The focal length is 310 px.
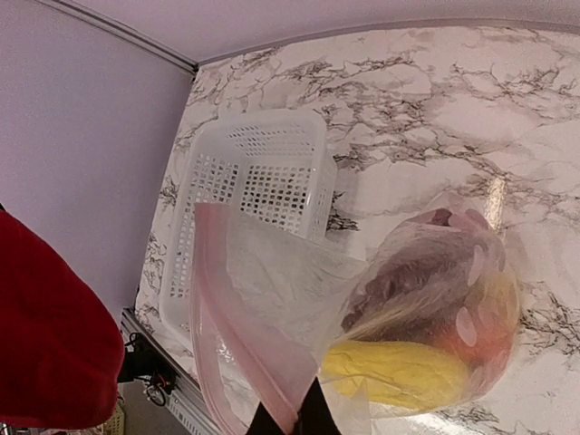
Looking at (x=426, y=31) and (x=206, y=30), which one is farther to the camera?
(x=206, y=30)

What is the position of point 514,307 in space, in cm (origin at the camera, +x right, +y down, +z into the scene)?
(24.0, 9.6, 25.3)

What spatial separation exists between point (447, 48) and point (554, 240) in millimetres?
288

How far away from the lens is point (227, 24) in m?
0.568

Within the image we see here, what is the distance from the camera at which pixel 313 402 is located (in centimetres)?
6.7

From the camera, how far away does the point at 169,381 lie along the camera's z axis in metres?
0.605

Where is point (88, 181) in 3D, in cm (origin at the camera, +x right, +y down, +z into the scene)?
(-48.8, -8.4, 68.1)

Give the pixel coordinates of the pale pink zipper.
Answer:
(207,290)

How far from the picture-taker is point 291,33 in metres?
0.547

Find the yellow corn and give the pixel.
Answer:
(399, 373)

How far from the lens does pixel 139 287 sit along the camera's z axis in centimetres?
78.5

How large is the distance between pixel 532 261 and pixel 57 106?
0.924 metres

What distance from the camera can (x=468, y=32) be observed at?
334 mm

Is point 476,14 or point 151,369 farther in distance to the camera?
point 151,369

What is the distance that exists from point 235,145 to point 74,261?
0.542m

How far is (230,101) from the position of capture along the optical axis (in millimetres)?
635

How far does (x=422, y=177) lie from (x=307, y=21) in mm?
363

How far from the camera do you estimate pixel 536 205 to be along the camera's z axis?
26.5 cm

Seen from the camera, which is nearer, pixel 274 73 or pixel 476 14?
pixel 476 14
